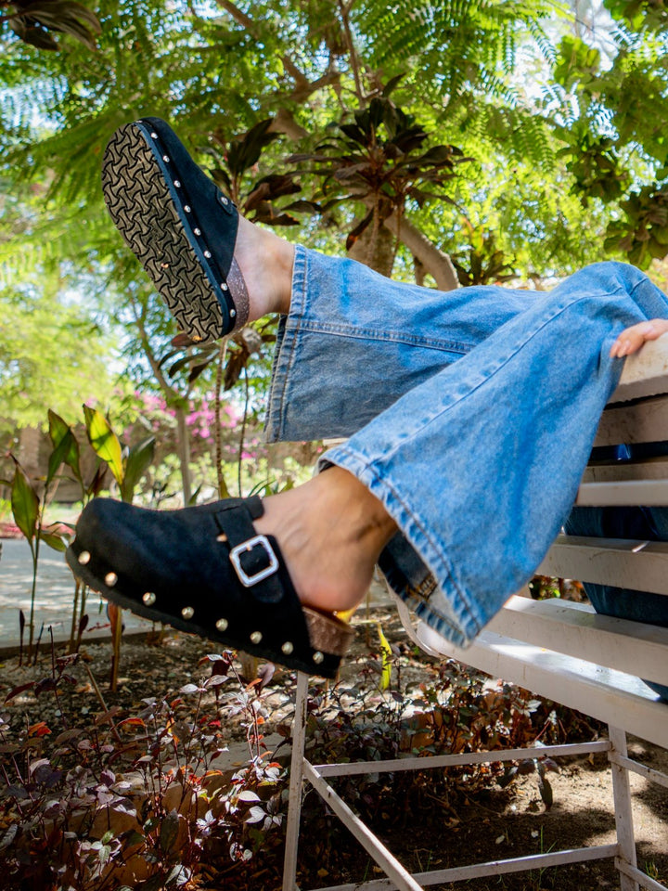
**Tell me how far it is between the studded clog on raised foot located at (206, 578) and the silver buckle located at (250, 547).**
4.5 centimetres

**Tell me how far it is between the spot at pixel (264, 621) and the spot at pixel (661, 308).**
50.2 centimetres

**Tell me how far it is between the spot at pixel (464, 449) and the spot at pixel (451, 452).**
1.1 centimetres

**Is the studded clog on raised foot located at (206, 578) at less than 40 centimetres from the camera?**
No

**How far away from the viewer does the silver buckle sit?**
86.1 centimetres

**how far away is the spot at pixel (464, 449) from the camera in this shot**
82.2 centimetres

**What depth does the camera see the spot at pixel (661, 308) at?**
101.8 centimetres

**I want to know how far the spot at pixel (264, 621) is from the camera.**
85.6 centimetres

